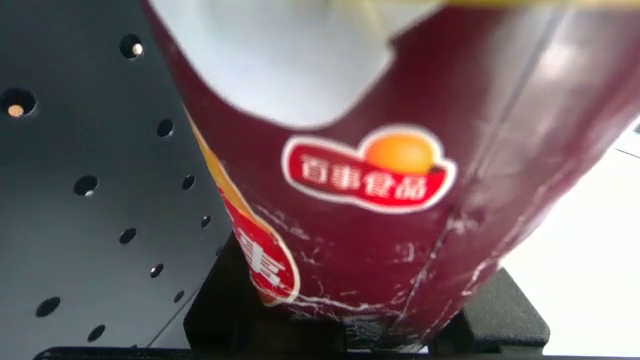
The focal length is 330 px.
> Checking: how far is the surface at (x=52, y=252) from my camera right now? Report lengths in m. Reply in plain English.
In camera coordinates, the surface at (x=52, y=252) has a depth of 0.081m.
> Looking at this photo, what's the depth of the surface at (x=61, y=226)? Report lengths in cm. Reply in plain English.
From where the picture was taken, the surface at (x=61, y=226) is about 8.1cm away.
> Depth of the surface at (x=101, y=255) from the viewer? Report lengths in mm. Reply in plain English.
Looking through the camera, the surface at (x=101, y=255) is about 95mm away.
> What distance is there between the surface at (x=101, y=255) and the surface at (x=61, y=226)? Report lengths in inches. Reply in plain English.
The segment joining the surface at (x=101, y=255) and the surface at (x=61, y=226) has a length of 0.7in.
